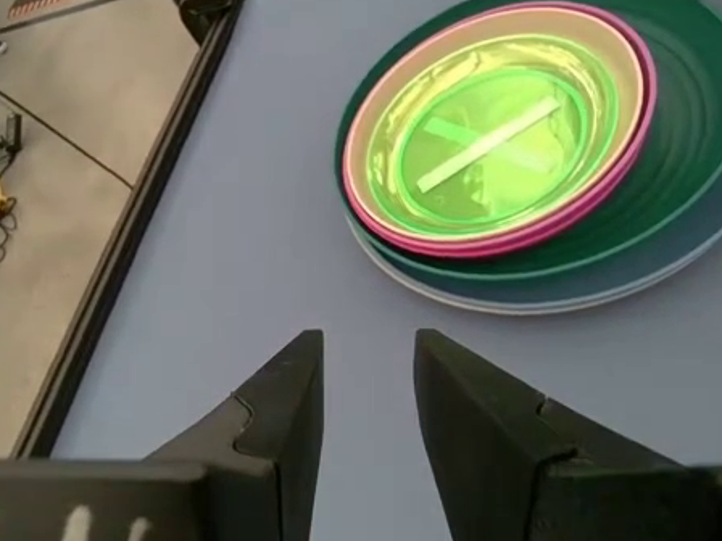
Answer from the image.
**Using depth, how far is the surface at (484, 65) from the surface at (7, 153)?
A: 2973mm
B: 4527mm
C: 1283mm
D: 1953mm**
A: 2973mm

**The surface at (7, 153) or the surface at (327, 82), farther from camera?
A: the surface at (7, 153)
B: the surface at (327, 82)**
A: the surface at (7, 153)

**Would you say the surface at (524, 469) sits under 100mm away from the camera?
A: Yes
B: No**
A: Yes

**Pick the nearer of the surface at (600, 272) and the surface at (89, 202).
A: the surface at (600, 272)
B: the surface at (89, 202)**
A: the surface at (600, 272)

